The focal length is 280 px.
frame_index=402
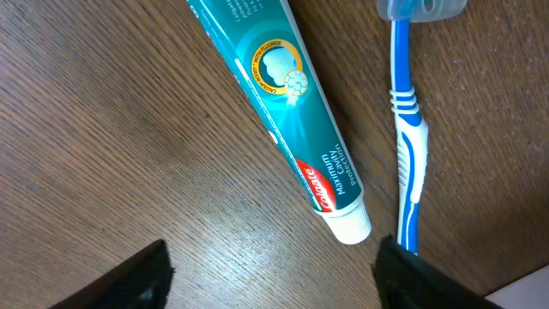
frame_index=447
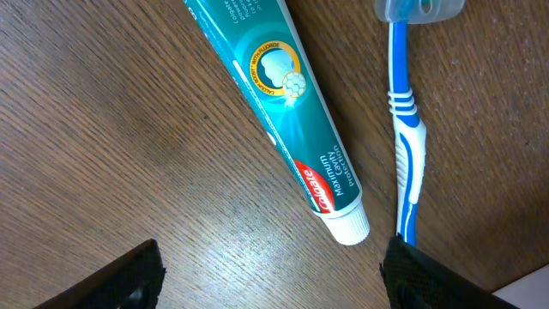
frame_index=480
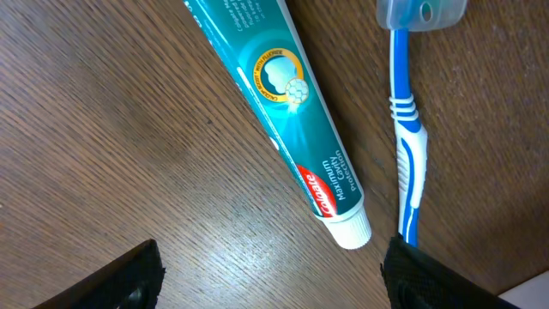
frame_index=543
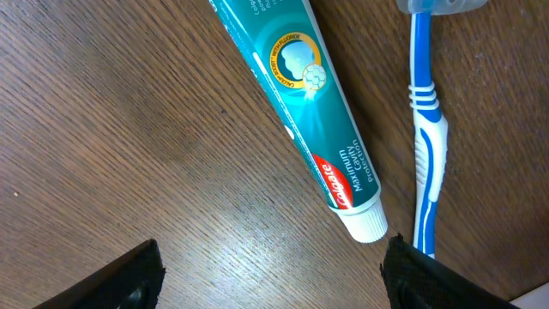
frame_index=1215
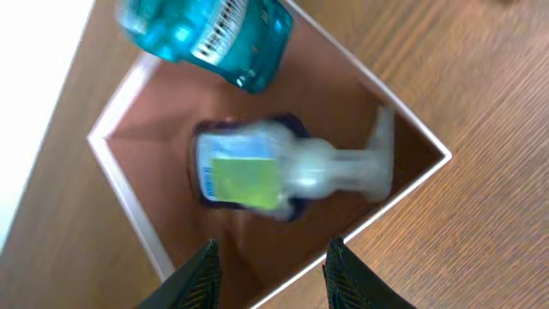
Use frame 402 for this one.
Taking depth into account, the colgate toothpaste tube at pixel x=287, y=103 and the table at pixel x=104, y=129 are three inches apart.
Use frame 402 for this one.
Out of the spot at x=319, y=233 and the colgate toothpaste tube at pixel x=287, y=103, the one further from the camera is the spot at x=319, y=233.
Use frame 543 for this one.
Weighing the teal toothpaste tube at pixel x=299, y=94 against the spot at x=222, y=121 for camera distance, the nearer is the teal toothpaste tube at pixel x=299, y=94.
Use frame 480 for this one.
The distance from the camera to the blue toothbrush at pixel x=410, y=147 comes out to four inches.
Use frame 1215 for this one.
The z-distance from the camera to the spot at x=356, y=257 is three inches.
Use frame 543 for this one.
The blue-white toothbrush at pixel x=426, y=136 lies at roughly four inches from the camera.
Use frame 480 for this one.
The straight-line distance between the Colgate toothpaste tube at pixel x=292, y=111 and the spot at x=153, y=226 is three inches.
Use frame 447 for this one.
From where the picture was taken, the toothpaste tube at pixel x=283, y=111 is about three inches away.
